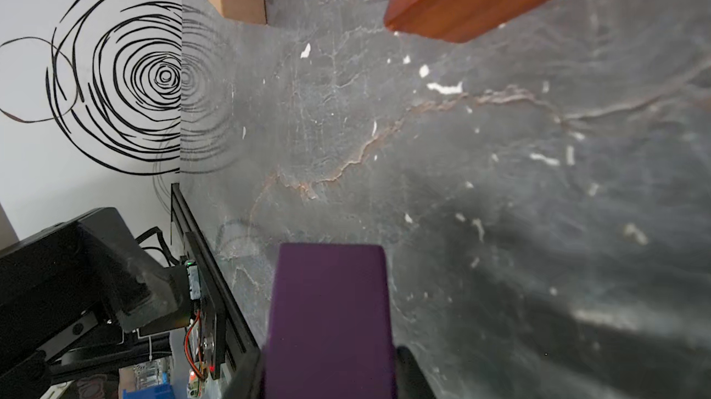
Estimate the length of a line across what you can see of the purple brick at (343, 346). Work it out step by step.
Real span ~ 2.9 cm
Edges: (266, 345), (393, 348)
Apparent span = sqrt((393 - 266)**2 + (348 - 345)**2) = 127 px
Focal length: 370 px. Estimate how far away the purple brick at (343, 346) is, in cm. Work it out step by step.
Distance from the camera = focal length * real span / apparent span = 370 * 2.9 / 127 = 8.4 cm
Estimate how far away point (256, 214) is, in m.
0.263
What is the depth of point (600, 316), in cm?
7.3
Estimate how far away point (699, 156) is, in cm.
6.1
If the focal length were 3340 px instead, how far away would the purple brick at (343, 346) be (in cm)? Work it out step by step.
Distance from the camera = focal length * real span / apparent span = 3340 * 2.9 / 127 = 76.3 cm
